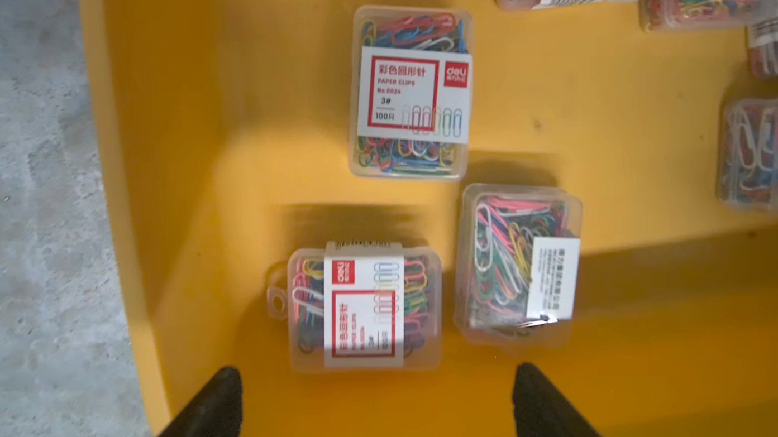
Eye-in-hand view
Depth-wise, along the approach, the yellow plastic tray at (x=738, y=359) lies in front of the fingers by 57 mm.
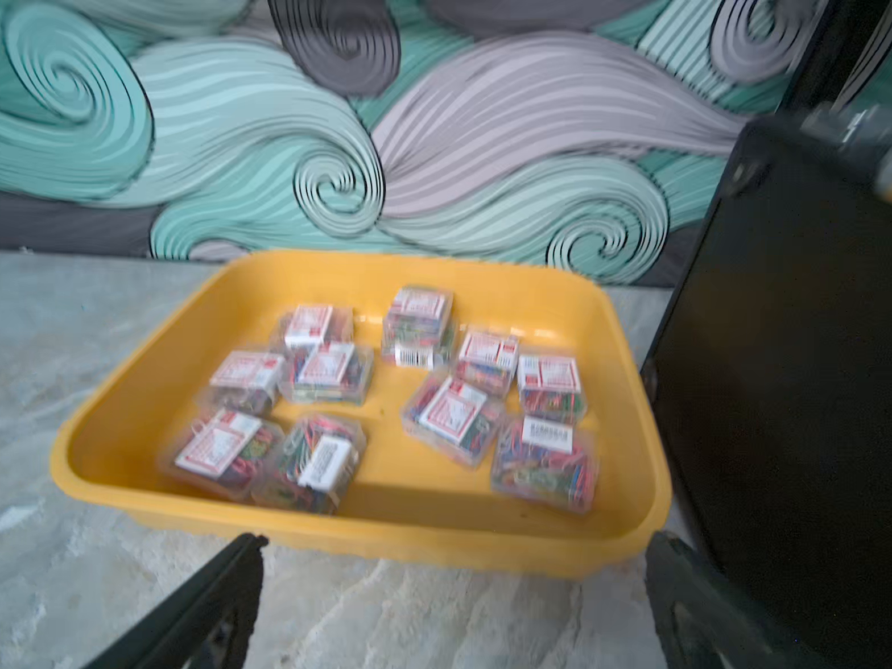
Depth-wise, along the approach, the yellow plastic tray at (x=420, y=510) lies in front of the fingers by 127 mm.
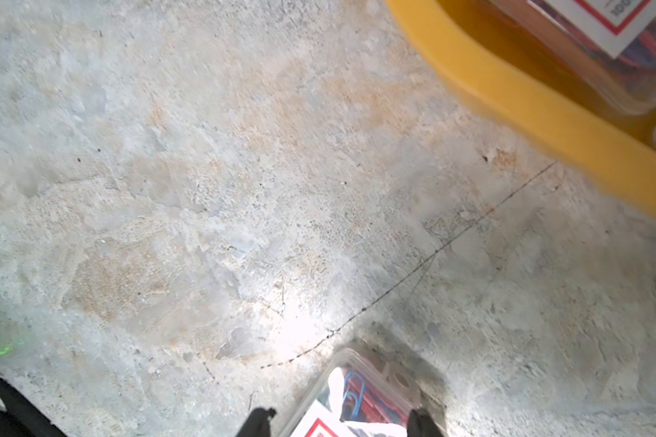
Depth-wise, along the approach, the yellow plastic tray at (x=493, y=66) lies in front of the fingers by 18 mm.
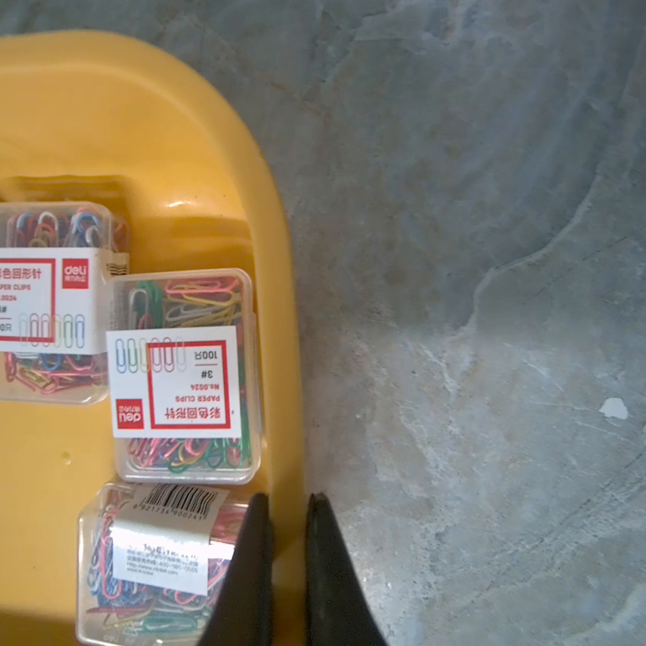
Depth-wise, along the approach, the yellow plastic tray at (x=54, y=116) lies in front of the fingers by 64 mm.
